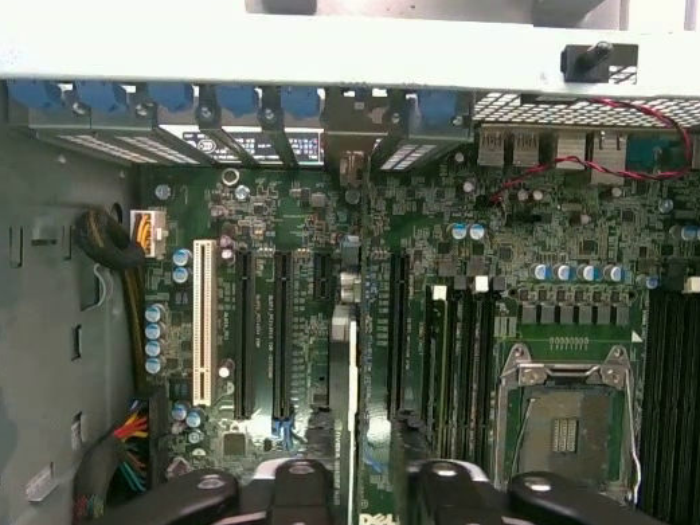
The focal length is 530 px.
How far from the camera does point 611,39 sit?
5.28 inches

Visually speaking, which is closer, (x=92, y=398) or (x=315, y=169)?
(x=92, y=398)

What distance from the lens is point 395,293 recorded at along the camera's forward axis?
0.920ft

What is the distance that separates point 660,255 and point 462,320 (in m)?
0.115

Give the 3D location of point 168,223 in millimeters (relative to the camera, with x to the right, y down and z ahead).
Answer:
(-96, -21, 278)

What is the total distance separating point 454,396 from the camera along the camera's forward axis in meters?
0.290

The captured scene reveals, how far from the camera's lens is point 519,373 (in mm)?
287

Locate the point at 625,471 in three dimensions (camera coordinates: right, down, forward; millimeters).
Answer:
(155, 118, 297)

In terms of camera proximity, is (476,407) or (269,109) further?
(476,407)

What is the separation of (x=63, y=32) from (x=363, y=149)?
4.24 inches

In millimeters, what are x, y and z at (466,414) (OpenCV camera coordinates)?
(64, 83, 290)

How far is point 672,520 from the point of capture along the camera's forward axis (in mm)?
298

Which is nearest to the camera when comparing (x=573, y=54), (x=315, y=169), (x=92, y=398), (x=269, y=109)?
(x=573, y=54)

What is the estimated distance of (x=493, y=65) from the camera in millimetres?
132

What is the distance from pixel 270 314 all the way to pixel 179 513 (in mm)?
197

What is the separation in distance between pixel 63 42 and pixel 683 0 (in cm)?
33.1

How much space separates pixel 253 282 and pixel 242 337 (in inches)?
1.18

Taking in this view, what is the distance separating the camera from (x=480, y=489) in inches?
4.06

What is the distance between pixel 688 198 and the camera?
29.1 centimetres

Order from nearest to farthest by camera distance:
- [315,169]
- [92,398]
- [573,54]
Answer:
1. [573,54]
2. [92,398]
3. [315,169]

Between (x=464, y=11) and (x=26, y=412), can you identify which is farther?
(x=464, y=11)

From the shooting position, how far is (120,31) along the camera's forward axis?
126 millimetres

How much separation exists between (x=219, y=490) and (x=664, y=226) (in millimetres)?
284
